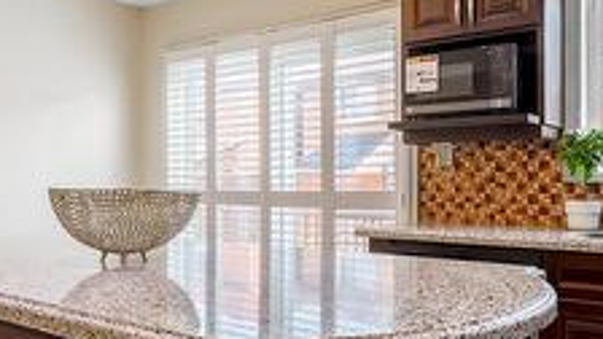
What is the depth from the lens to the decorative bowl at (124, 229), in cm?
161.7
